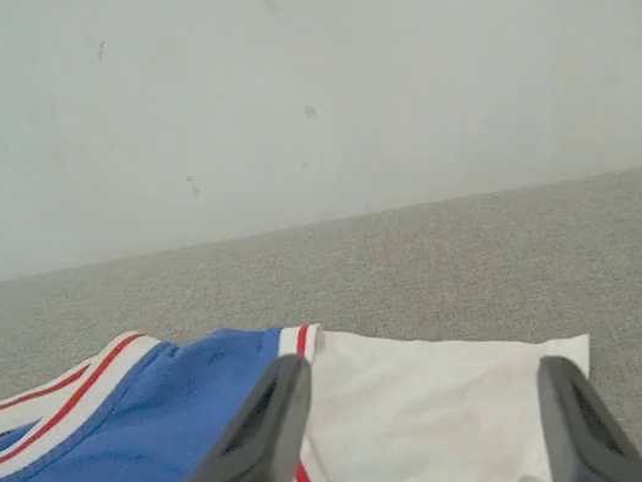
The z-distance from the camera to the spot at (x=471, y=342) is 10.3 in.
Relative to the camera, the spot at (x=460, y=134) sits at a depth of 21.2 in.
The spot at (x=475, y=111) has a depth from the camera of 20.7 in.
The range offset of the spot at (x=148, y=239) beyond the spot at (x=551, y=29) is 5.1 in.
The spot at (x=141, y=50) sits 20.7 in from the camera.
The depth of the spot at (x=609, y=158) is 21.2 in.
Measured point to point, the spot at (x=609, y=158) and the spot at (x=551, y=29) are 5.3 in apart.
